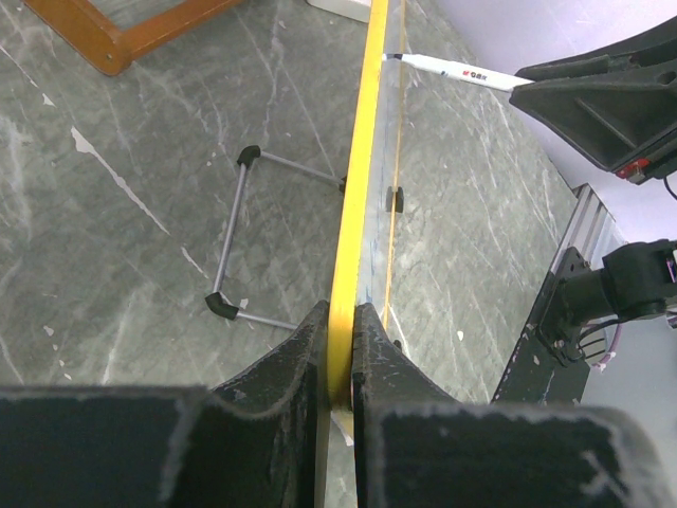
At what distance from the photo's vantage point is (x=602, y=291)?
54.9 cm

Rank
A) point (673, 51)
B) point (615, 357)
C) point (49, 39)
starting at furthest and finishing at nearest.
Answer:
point (615, 357), point (49, 39), point (673, 51)

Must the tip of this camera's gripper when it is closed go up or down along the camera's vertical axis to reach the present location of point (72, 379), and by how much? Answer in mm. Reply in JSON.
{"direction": "down", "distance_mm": 58}

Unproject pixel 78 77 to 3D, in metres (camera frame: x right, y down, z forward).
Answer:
(-0.193, -0.131, 0.349)

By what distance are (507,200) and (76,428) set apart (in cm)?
65.0

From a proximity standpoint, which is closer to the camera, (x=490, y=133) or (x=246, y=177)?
(x=246, y=177)

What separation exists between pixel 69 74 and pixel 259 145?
15.1cm

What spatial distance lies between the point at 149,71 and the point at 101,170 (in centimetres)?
10.5

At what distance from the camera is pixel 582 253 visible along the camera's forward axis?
0.696 meters

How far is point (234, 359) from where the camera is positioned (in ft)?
1.123

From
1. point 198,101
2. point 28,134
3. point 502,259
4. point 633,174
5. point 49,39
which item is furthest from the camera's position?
point 502,259

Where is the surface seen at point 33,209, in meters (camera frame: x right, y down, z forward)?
(-0.197, -0.029, 0.303)

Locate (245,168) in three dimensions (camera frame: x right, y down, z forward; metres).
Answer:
(-0.079, -0.074, 0.401)

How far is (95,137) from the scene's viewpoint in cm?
34.1

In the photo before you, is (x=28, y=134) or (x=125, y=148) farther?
(x=125, y=148)

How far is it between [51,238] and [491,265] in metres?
0.454

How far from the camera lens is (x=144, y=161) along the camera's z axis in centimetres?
35.5

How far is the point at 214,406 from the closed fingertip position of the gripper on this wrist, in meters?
0.111

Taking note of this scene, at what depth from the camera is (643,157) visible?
0.863ft

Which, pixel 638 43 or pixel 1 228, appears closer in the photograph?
pixel 638 43

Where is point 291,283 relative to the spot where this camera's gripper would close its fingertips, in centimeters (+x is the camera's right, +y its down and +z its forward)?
(-4.1, 0.6, 24.0)

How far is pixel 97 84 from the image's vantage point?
0.355 meters

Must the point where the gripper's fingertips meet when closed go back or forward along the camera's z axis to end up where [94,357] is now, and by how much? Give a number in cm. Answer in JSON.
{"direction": "forward", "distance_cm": 14.5}

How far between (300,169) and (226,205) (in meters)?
0.089

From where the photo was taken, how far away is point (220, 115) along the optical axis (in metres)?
0.408

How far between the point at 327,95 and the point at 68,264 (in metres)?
0.306

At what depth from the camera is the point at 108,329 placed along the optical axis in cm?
30.3
